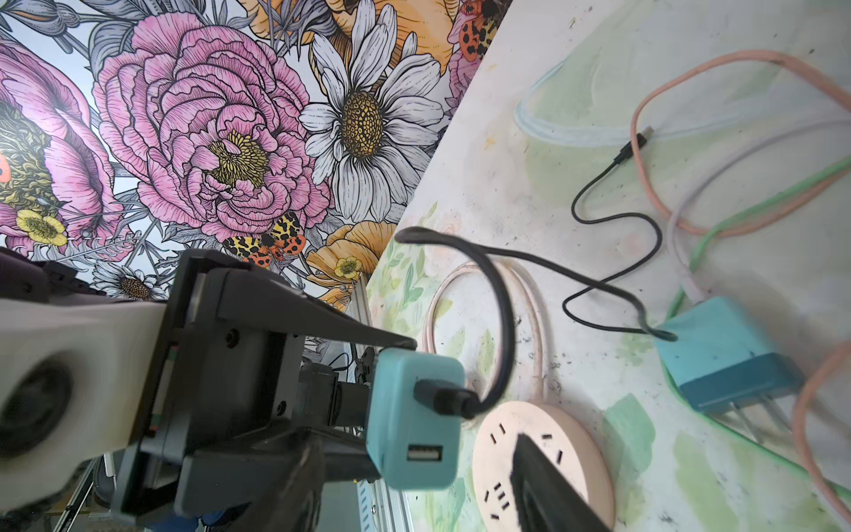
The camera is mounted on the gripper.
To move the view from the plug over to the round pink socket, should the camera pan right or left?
right
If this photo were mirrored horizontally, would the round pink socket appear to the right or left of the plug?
left
